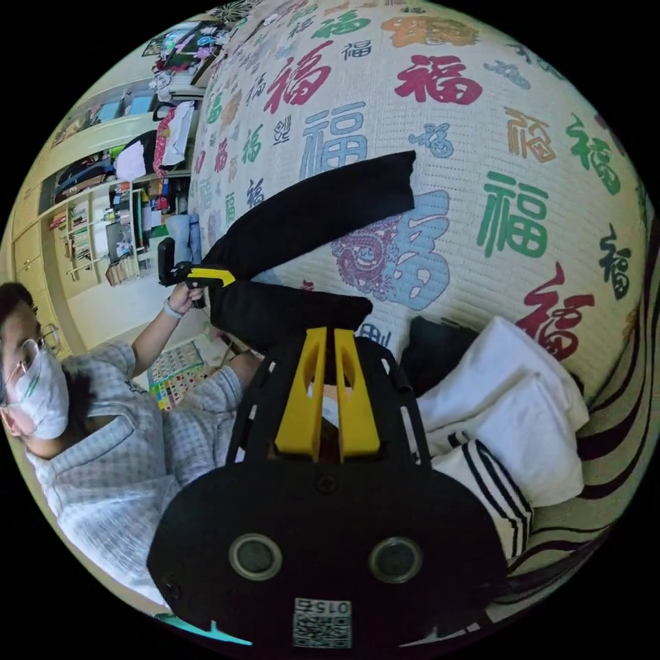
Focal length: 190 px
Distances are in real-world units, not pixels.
d(the point at <179, 425>, the point at <231, 245>): 48.7 centimetres.
distance the point at <365, 315> to the point at <284, 193>: 26.9 centimetres.
farther target (the point at <249, 241>, the point at <365, 315>): The point at <249, 241>.
Euclidean the point at <249, 241>–the point at <267, 214>: 9.9 centimetres.
the point at <179, 425> camera depth: 36.9 centimetres.
